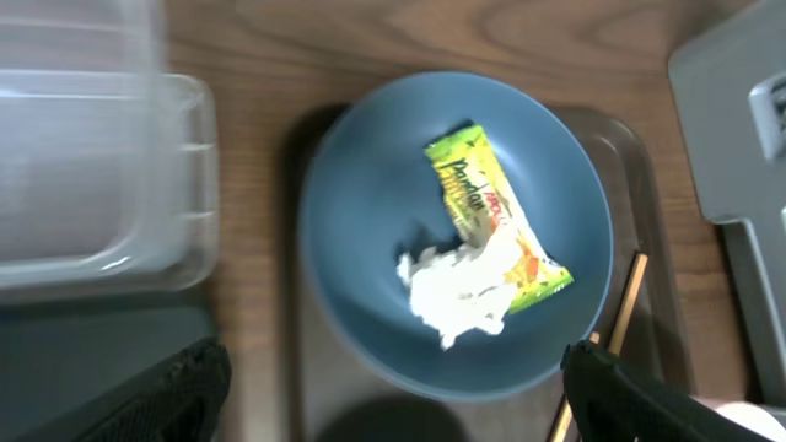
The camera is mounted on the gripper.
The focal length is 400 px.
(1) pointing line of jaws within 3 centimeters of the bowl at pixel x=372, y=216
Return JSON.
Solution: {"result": false}
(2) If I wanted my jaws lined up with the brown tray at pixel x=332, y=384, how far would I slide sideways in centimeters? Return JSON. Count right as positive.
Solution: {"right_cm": -4.1}
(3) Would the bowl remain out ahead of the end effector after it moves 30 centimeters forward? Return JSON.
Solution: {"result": false}
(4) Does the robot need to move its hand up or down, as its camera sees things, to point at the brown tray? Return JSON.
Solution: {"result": "down"}
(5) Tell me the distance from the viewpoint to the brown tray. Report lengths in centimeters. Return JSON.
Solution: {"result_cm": 25.6}
